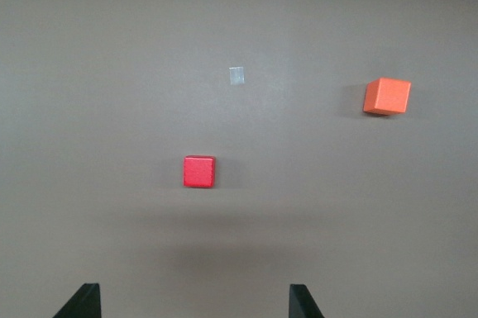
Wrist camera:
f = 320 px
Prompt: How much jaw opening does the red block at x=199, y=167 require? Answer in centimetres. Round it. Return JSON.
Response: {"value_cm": 5}

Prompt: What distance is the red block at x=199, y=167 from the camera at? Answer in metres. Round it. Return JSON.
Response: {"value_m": 0.53}

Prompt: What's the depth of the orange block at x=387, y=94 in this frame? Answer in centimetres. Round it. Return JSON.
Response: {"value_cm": 50}

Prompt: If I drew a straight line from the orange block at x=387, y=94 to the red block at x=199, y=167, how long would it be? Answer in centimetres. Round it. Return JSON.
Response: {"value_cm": 32}

